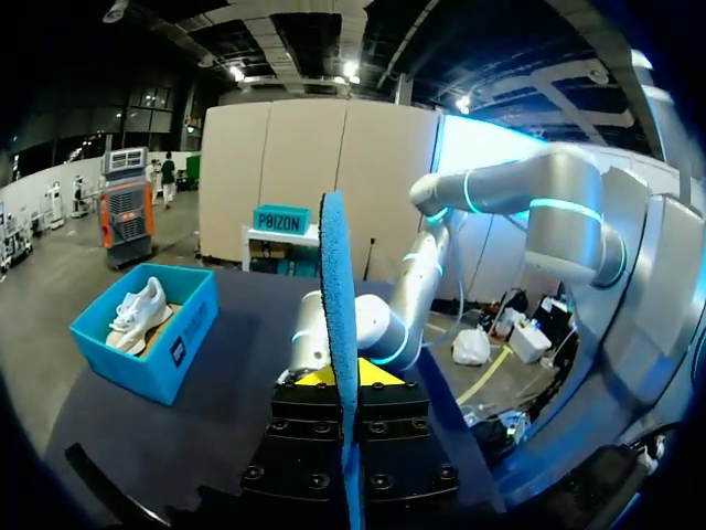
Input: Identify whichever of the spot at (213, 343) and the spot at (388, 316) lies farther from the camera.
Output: the spot at (213, 343)
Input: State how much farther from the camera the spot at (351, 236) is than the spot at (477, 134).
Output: 77.0 cm
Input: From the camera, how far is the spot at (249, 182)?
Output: 206.0 cm
